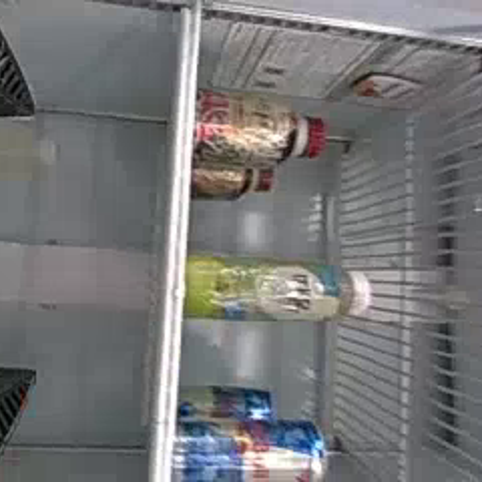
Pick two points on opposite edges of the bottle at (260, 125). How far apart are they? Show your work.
Real size ≈ 5.9 cm
Edges: (258, 165), (262, 97)
Size in the image = √((262 − 258)² + (165 − 97)²) = 68 px
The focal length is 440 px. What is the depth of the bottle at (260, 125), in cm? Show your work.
Depth = focal length × real size ÷ size in the image = 440 × 5.9 ÷ 68 = 38.2 cm
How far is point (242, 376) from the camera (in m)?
0.661
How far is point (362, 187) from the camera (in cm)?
63.3
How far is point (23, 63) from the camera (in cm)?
48.3
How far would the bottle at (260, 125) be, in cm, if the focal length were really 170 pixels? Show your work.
Depth = focal length × real size ÷ size in the image = 170 × 5.9 ÷ 68 = 14.8 cm
